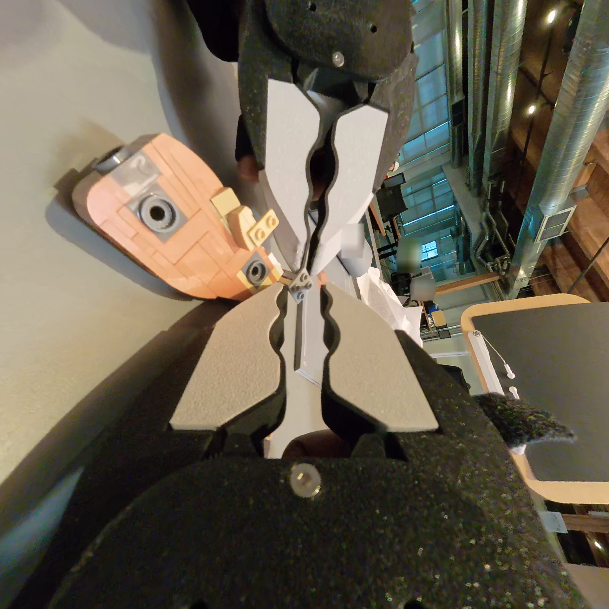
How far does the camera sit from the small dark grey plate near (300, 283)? 0.144 m
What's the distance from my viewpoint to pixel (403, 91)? 0.134 m
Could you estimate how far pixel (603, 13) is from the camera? 1.858 m
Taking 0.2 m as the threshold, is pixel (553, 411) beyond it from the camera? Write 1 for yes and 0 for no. 1
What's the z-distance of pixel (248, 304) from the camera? 0.107 m
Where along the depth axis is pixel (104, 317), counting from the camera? 0.087 m
